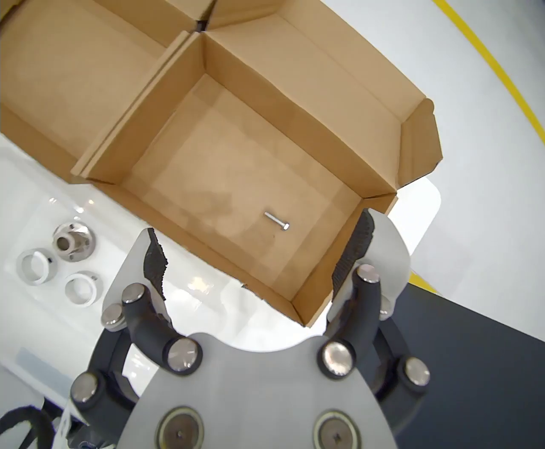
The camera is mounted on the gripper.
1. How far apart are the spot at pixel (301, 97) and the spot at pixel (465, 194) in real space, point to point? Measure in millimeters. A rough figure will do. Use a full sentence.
The distance of the spot at pixel (301, 97) from the spot at pixel (465, 194) is about 1523 mm.
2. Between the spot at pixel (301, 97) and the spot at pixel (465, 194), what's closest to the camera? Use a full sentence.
Of the spot at pixel (465, 194) and the spot at pixel (301, 97), the one nearer the lens is the spot at pixel (301, 97).
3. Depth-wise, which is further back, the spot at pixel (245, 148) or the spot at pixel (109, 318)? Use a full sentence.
Comparing the spot at pixel (245, 148) with the spot at pixel (109, 318), the object at greater depth is the spot at pixel (245, 148).
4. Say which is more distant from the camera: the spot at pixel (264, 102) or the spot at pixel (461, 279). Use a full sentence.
From the camera's viewpoint, the farther of the spot at pixel (264, 102) and the spot at pixel (461, 279) is the spot at pixel (461, 279).
